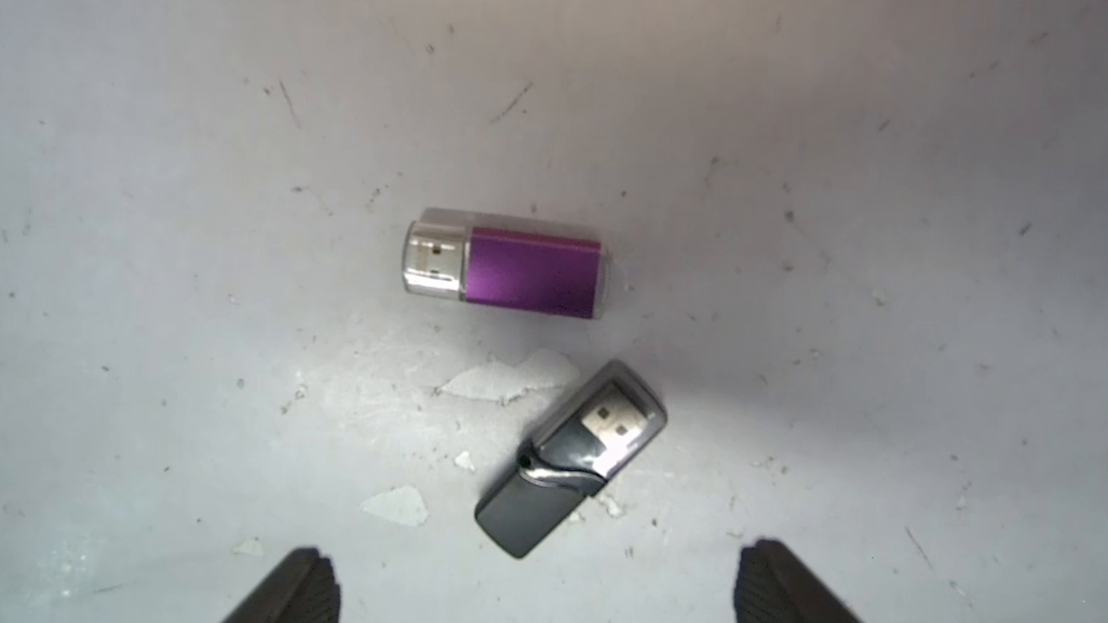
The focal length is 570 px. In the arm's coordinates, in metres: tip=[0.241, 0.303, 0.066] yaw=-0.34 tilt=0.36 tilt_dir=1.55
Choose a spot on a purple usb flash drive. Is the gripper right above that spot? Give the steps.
Purple usb flash drive: pixel (508, 275)
Spot straight below the gripper: (556, 447)
Offset right in the image ≈ -0.012 m
Offset up in the image ≈ 0.040 m
Image right, in the arm's axes = (cos(yaw), sin(yaw)) = (cos(-0.34), sin(-0.34)) = (0.943, -0.333)
Image up, in the arm's axes = (-sin(yaw), cos(yaw)) = (0.333, 0.943)
Move = offset right * image right + offset up * image up = -0.012 * (0.943, -0.333) + 0.040 * (0.333, 0.943) = (0.002, 0.042) m
Target = tip + move = (0.241, 0.303) + (0.002, 0.042) = (0.243, 0.345) m
Length of the move = sqrt(0.002^2 + 0.042^2) = 0.042 m
Lined up (within 0.02 m)? 0.042 >= 0.02, so no
